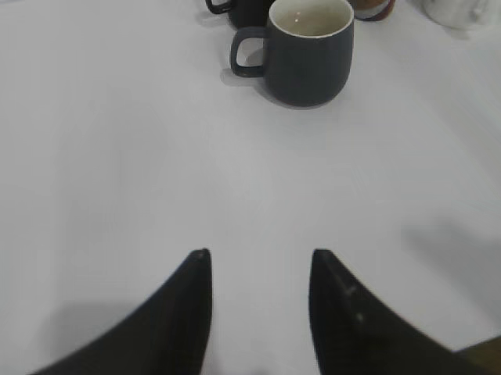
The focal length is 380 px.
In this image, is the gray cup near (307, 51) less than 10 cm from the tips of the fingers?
No.
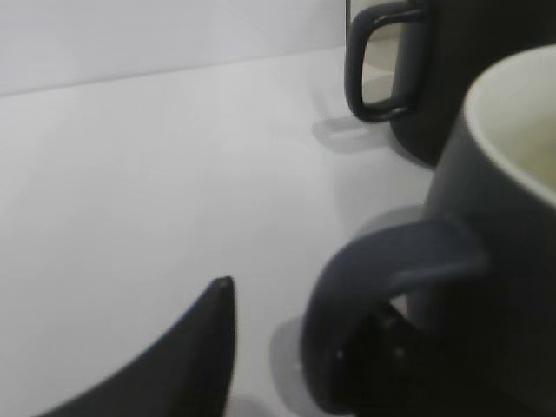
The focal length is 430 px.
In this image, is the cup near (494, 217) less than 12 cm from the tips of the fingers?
Yes.
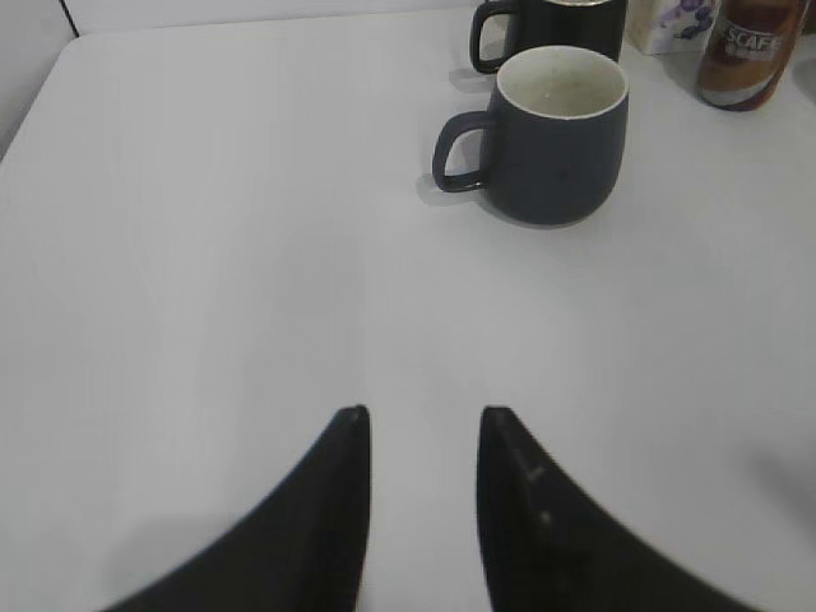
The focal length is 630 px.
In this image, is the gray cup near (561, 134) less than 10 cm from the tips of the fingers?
No.
